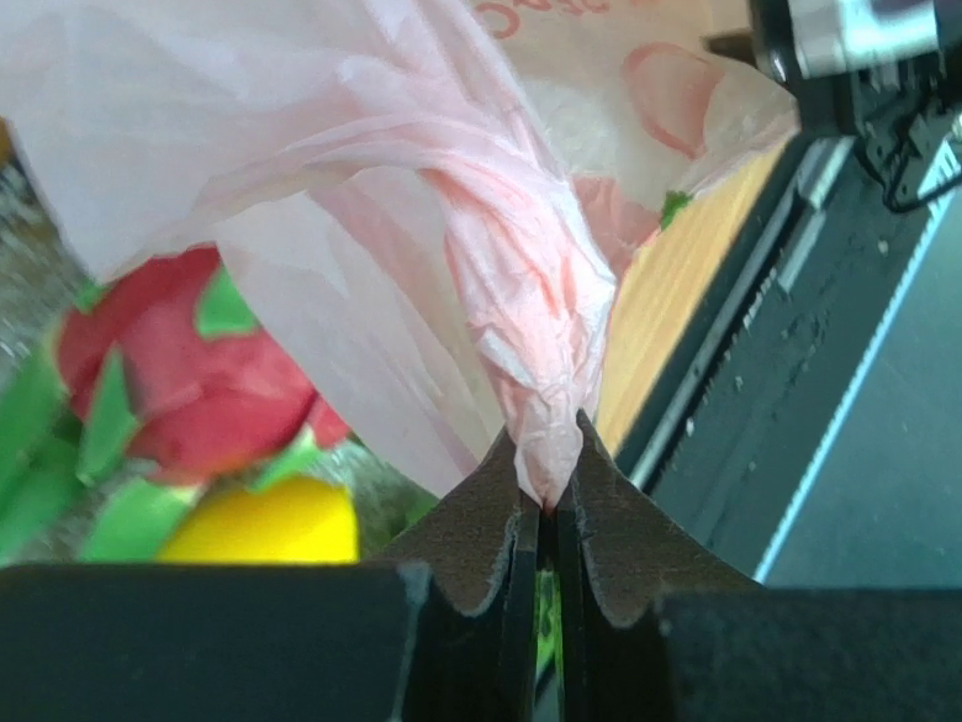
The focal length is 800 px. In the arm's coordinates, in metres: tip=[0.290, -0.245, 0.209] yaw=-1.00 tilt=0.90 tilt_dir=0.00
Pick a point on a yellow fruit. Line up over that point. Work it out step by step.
Yellow fruit: pixel (287, 523)
Going straight down, the gripper lands at: (265, 305)
Gap right in the image ≈ -0.010 m (measured in the arm's xy plane; from this camera angle, the point appears right of the landing spot)
Gap up in the image ≈ -0.068 m
Image right, in the arm's axes = (cos(yaw), sin(yaw)) = (cos(-1.00), sin(-1.00)) = (0.540, -0.841)
Image up, in the arm's axes = (-sin(yaw), cos(yaw)) = (0.841, 0.540)
Move = gap right × image right + gap up × image up = -0.010 × (0.540, -0.841) + (-0.068) × (0.841, 0.540) = (-0.063, -0.028) m
Goal = tip + move = (0.290, -0.245) + (-0.063, -0.028) = (0.227, -0.273) m
Distance to move = √((-0.063)² + (-0.028)²) = 0.069 m
Lined up already (within 0.02 m)? 0.069 ≥ 0.02, so no
